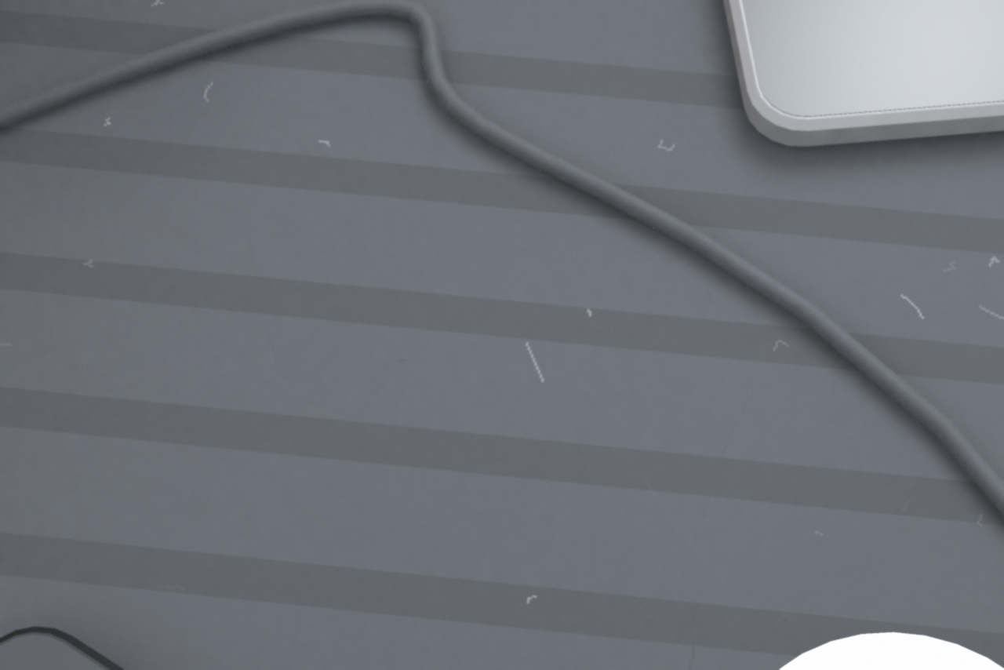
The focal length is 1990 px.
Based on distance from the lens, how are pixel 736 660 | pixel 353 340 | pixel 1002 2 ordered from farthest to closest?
pixel 1002 2 → pixel 353 340 → pixel 736 660

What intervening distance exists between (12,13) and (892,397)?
180mm

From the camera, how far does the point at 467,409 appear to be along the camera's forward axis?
34.0 centimetres

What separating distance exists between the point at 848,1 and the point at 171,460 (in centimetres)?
15.1

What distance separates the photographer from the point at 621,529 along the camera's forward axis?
12.98 inches

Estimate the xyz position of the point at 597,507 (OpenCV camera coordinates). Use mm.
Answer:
(16, 29, 331)

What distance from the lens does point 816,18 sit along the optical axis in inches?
14.60

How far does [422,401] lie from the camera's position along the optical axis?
341 mm

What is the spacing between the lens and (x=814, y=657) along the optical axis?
0.881 feet

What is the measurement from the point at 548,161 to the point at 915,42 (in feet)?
0.237

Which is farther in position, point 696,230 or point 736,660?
point 696,230

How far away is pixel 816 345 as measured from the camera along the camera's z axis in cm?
34.7

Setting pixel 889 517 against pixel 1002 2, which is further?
pixel 1002 2

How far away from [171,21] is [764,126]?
0.114 meters

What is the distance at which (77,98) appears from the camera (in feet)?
1.211

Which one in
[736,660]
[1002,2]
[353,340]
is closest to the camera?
[736,660]

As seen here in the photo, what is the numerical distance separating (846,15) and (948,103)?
0.026m

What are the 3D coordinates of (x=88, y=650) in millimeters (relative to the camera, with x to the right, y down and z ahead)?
(-65, 49, 311)

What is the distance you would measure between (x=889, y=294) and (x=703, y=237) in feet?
0.113

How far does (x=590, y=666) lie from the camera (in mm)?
318

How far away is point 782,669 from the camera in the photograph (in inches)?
10.54

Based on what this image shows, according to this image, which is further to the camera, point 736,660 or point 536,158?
point 536,158

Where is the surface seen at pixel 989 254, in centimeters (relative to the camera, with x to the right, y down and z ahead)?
(8.7, -1.4, 35.6)
